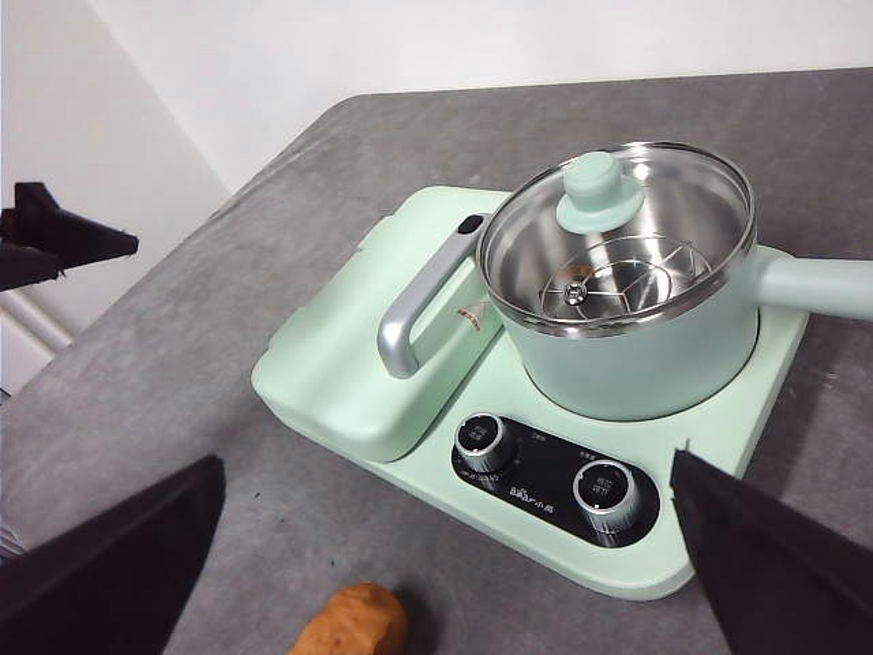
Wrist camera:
**From the camera's view, which way, right or left, would the lid @ (621,232) need to slide to meet the gripper?**
Left.

**Suppose someone nudged the lid @ (621,232) closer to the gripper. In the camera's view, would it shift right or left?**
Left.

**If you rotated this photo by 180 degrees, would the potato @ (352,621) be the higher of the two, compared with the lid @ (621,232)?**
Yes.

**If the items were numbered upward starting from the bottom of the picture, which of the lid @ (621,232) or the potato @ (352,621) gets the larger number?**
The lid.

